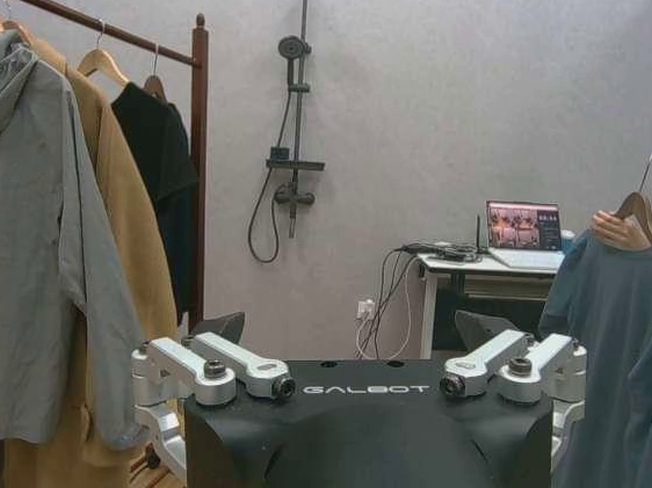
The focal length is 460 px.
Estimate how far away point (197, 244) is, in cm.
148.0
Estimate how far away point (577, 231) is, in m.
2.325
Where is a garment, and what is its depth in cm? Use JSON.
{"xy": [38, 259], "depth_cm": 74.1}
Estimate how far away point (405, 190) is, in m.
2.302
